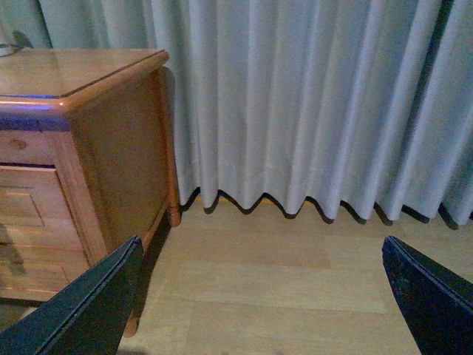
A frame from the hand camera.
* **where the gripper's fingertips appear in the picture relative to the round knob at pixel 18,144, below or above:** below
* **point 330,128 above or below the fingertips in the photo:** above
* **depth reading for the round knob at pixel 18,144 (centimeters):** 39.1
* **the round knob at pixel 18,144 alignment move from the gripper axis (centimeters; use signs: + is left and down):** (+30.1, +8.4)
